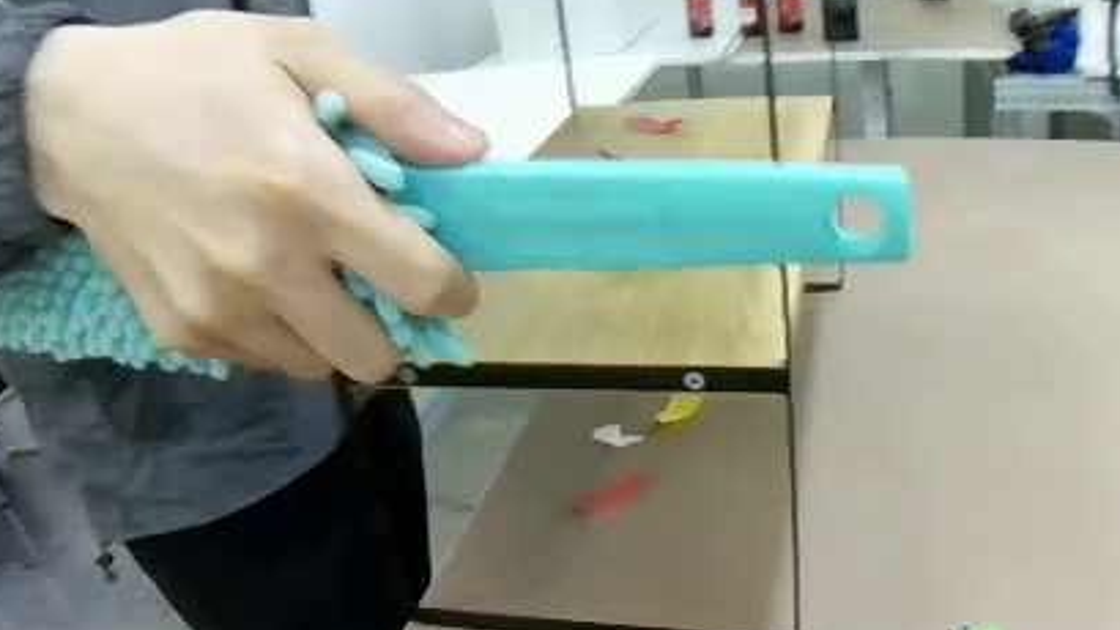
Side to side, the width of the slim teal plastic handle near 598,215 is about 28 millimeters.
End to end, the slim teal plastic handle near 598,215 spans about 124 millimeters.
